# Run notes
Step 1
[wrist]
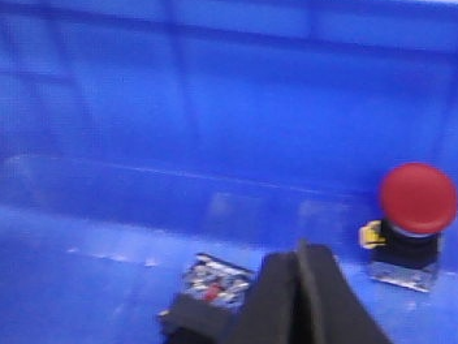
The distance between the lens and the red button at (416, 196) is 29.1 cm.
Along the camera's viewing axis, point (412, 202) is 28.9 cm out.
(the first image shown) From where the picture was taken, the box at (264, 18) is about 27.9 cm away.
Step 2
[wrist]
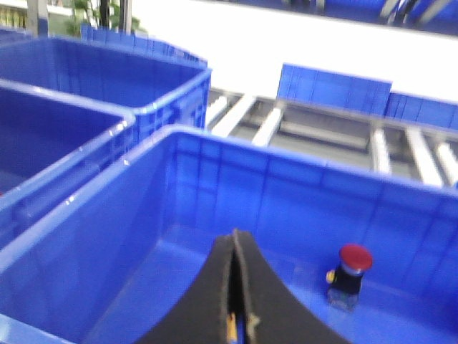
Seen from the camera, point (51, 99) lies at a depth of 48.5 cm.
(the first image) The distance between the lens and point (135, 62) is 32.4 cm.
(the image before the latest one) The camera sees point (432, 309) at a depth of 33.2 cm.
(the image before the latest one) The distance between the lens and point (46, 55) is 33.7 cm.
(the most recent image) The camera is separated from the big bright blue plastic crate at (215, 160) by 45.3 cm.
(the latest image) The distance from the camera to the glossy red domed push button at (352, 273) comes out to 39.3 cm.
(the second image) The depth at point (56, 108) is 49.0 cm.
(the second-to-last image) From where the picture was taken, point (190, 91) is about 33.3 cm away.
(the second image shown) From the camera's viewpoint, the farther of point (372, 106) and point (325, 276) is point (372, 106).
